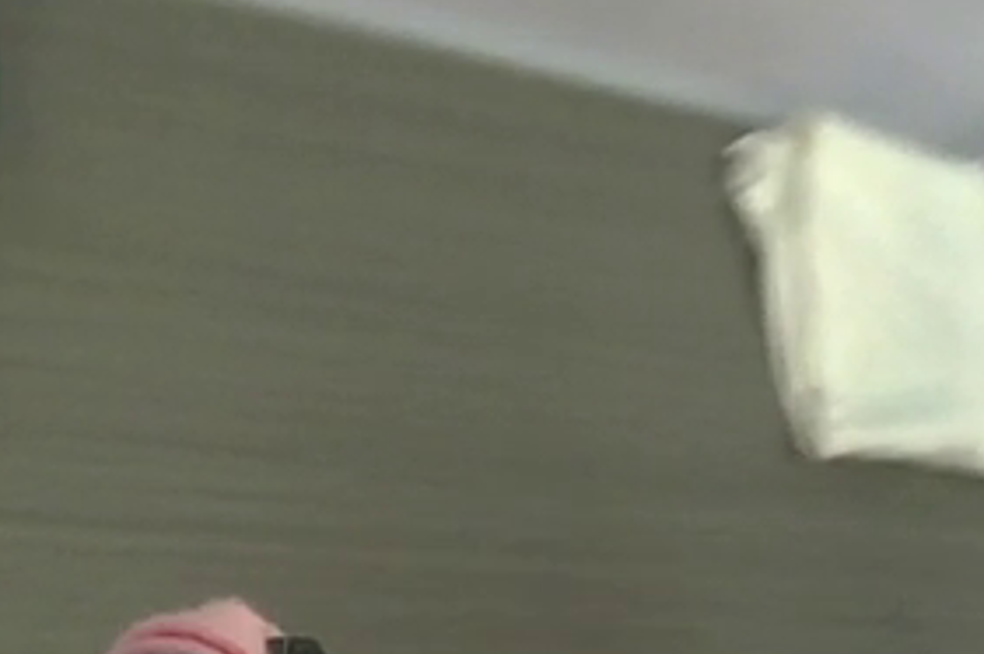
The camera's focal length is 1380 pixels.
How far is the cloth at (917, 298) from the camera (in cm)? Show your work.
Real size ≈ 21.9 cm
Opposite edges: (877, 133), (959, 466)
Apparent size = sqrt((959 - 877)^2 + (466 - 133)^2) = 343 px
Depth = focal length * real size / apparent size = 1380 * 21.9 / 343 = 88.1 cm
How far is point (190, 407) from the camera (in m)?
0.67
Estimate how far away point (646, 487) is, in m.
0.75
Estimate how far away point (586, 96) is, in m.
0.84
